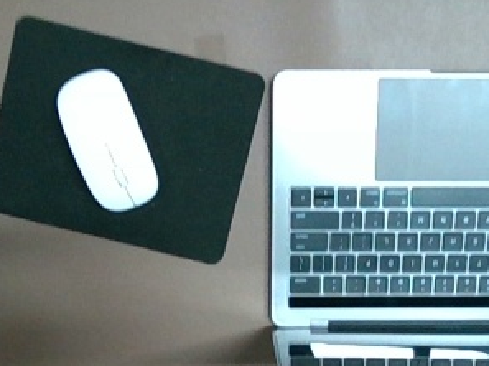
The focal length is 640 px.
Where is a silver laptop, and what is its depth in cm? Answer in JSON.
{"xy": [453, 208], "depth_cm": 52.7}
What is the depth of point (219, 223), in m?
0.536
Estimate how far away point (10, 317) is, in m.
0.552
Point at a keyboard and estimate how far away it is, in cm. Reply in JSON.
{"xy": [366, 244], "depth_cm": 53.3}
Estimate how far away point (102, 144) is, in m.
0.502
